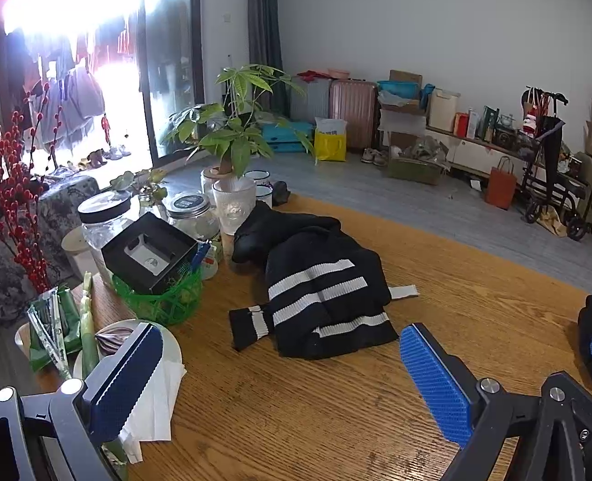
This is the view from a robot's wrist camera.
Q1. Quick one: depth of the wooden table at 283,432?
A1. 22.5 cm.

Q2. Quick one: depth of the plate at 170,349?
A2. 28.6 cm.

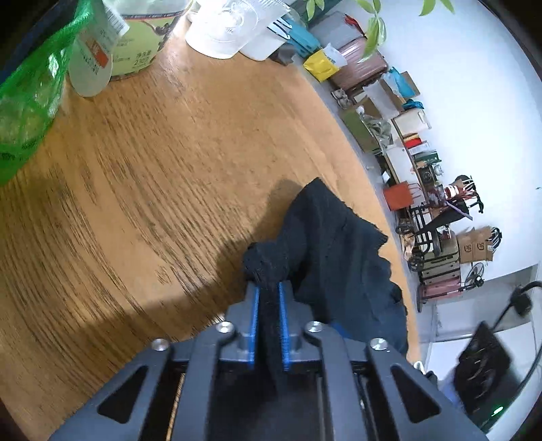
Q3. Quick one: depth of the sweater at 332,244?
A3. 19.4 cm.

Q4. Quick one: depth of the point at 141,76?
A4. 10.5 cm.

